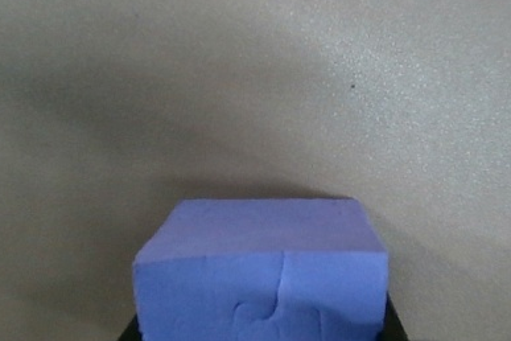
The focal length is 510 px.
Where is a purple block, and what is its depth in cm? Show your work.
Pixel: (262, 292)
Edge pixels: (139, 318), (382, 318)
Apparent span = 382 - 139 = 243 px
Actual span: about 6.0 cm
Distance from the camera = focal length * actual span / apparent span = 510 * 6.0 / 243 = 12.6 cm
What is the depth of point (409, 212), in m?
0.178
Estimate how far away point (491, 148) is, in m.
0.177
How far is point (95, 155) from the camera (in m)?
0.172
